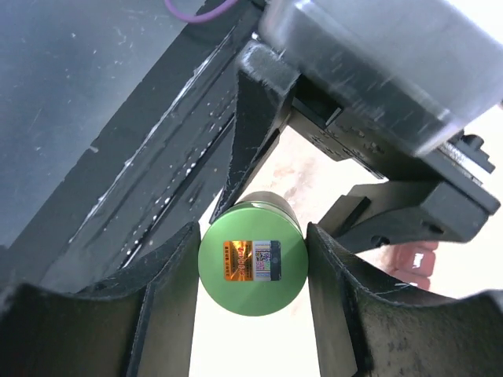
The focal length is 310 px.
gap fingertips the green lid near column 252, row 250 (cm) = 1.5
